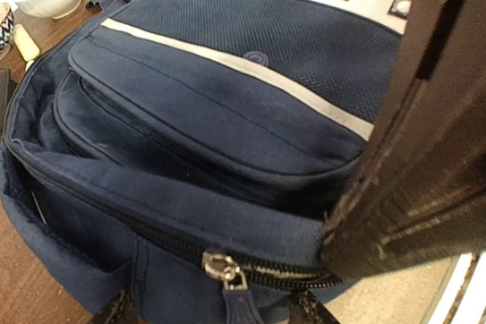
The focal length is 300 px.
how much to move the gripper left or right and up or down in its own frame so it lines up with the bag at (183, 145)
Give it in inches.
left by 0.5 inches, up by 1.3 inches
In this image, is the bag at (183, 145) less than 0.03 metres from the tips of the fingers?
no
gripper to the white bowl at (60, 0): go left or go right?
left
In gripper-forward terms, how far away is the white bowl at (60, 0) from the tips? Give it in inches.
12.6 inches
